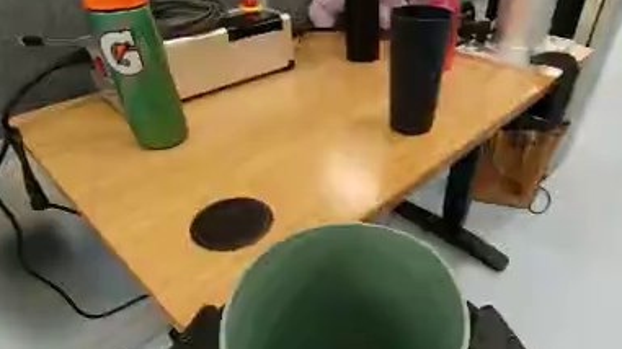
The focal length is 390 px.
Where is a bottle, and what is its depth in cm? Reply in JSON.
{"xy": [128, 46], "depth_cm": 47.0}
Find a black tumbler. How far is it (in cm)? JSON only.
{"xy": [422, 26], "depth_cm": 49.6}
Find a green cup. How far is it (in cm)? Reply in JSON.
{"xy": [345, 328], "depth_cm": 17.5}
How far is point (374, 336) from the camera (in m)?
0.17
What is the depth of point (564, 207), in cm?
155.5
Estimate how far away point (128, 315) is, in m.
1.02
